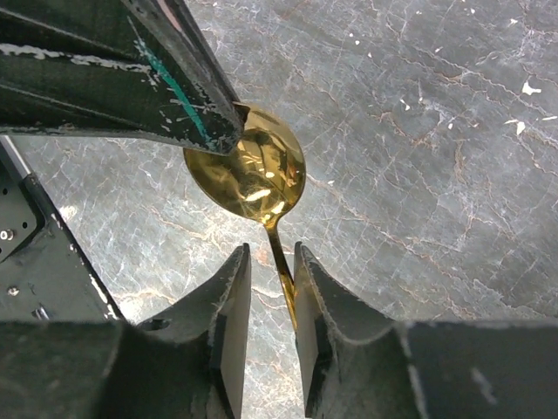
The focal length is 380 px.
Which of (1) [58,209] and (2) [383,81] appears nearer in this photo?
(2) [383,81]

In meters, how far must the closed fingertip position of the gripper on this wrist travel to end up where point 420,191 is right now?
0.15

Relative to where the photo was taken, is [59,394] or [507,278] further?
[507,278]

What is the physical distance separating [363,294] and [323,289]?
0.608 ft

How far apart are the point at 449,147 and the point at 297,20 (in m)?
0.15

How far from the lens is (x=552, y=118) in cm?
24.1

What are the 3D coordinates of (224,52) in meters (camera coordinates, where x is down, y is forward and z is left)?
(-0.126, 0.302, 0.044)

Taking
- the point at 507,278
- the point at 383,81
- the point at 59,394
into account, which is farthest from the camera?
the point at 383,81

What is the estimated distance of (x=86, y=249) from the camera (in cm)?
33.7

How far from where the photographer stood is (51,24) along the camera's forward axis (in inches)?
3.17

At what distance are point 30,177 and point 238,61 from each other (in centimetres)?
22.8

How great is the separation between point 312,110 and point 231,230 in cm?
11.1

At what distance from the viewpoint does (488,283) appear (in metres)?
0.25

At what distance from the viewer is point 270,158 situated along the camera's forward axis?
12.2 centimetres

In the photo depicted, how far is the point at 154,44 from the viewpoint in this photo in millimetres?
86

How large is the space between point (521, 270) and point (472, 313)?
4.2 cm

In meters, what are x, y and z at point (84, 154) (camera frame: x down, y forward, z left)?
(-0.049, 0.339, 0.177)

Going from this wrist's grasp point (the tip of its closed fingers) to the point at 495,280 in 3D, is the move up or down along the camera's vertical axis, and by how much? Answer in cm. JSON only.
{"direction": "down", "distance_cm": 3.0}

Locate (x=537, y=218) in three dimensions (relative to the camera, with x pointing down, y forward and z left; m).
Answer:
(0.006, 0.243, -0.167)

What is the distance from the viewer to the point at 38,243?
0.35 meters

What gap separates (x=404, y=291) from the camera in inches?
10.40

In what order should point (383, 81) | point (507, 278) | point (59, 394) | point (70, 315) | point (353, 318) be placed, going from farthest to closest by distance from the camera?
point (70, 315) > point (383, 81) > point (507, 278) > point (353, 318) > point (59, 394)

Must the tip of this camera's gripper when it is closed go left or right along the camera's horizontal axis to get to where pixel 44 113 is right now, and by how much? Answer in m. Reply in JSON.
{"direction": "left", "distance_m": 0.057}

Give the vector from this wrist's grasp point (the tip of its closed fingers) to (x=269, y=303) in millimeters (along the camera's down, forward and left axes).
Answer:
(55, 141, 4)

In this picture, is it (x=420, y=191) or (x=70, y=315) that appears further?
(x=70, y=315)

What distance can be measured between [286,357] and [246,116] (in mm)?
223

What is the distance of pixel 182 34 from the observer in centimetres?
8.8
